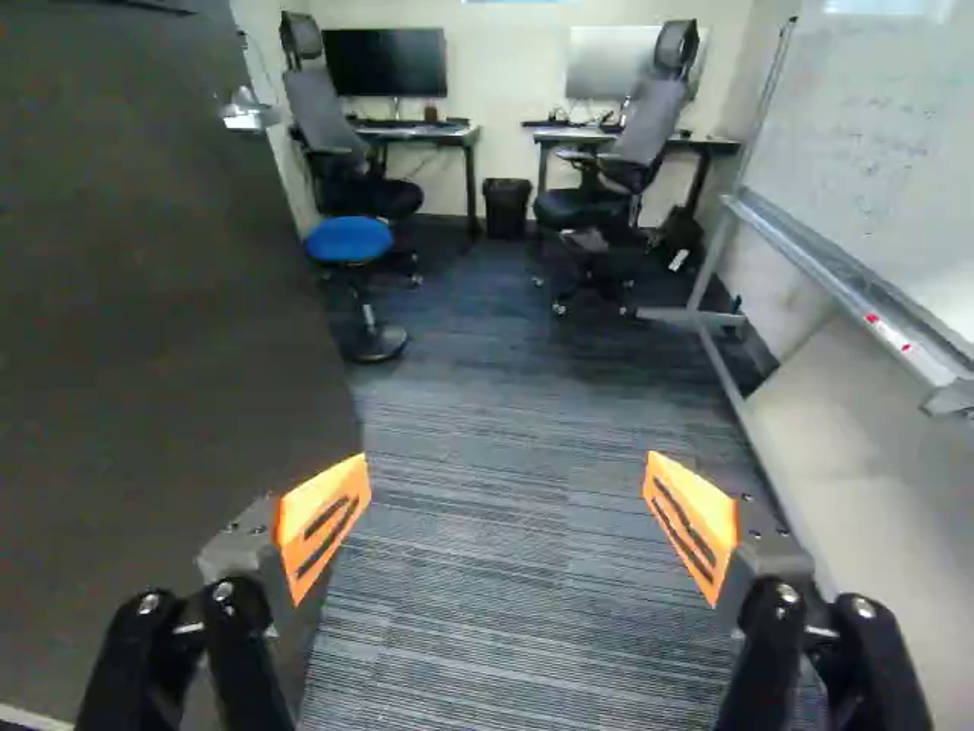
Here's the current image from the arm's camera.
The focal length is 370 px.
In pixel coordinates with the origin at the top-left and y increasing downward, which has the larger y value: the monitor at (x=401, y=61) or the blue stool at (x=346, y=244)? The blue stool
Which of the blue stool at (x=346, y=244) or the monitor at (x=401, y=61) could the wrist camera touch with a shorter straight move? The blue stool
